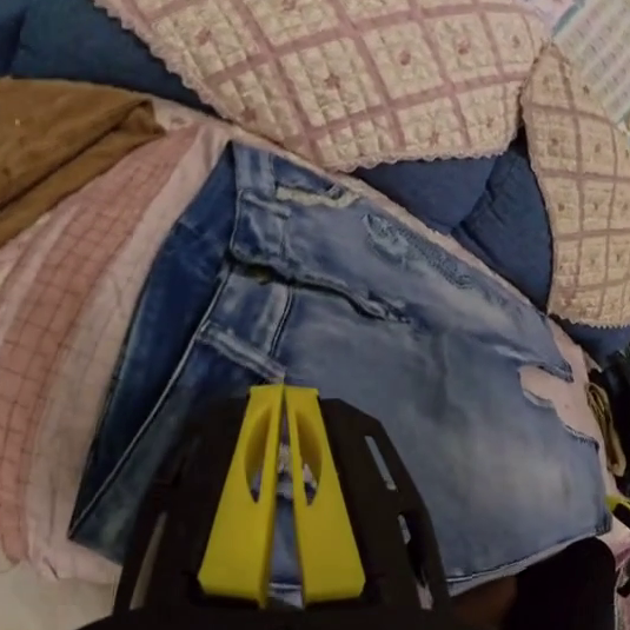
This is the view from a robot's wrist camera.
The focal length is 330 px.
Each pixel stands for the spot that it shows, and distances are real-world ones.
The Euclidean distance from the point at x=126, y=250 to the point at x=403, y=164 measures sixty-seven centimetres.
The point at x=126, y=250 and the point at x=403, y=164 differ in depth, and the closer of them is the point at x=126, y=250.
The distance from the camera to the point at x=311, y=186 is sixty centimetres.
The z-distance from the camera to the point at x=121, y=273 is thirty-one centimetres.
